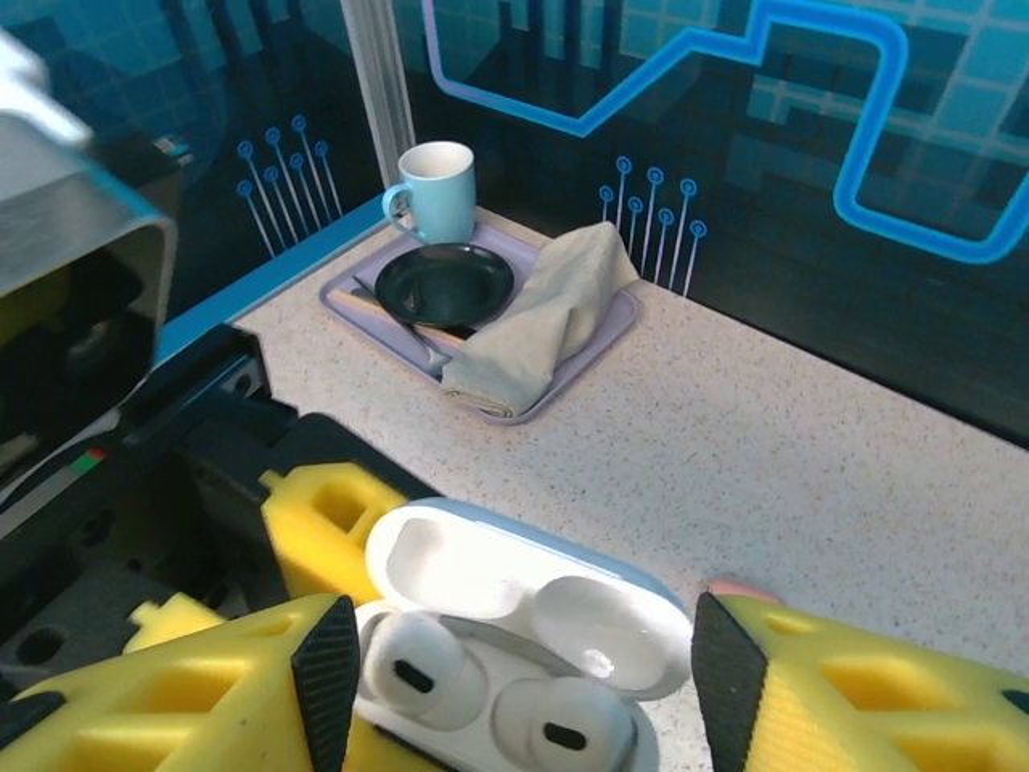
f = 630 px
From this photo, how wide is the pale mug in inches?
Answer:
3.9 in
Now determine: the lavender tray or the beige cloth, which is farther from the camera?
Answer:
The lavender tray
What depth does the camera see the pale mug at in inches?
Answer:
26.9 in
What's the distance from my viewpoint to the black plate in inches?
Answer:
27.3 in
